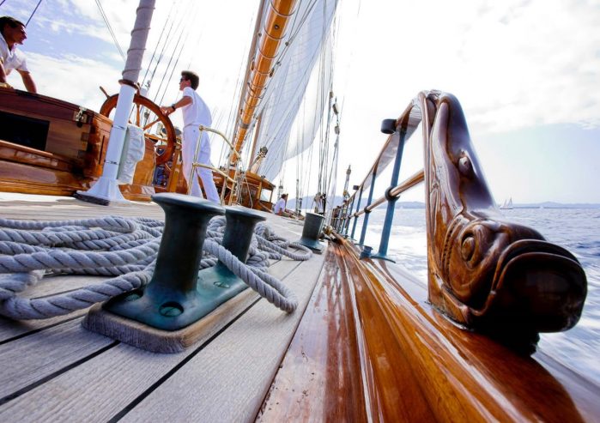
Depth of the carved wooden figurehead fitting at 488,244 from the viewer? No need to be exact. 0.73 m
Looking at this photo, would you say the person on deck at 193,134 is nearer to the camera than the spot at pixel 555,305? No
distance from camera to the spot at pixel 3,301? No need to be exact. 0.77 m
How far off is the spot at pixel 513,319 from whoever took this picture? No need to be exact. 0.71 m
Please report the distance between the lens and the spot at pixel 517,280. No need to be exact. 0.68 m
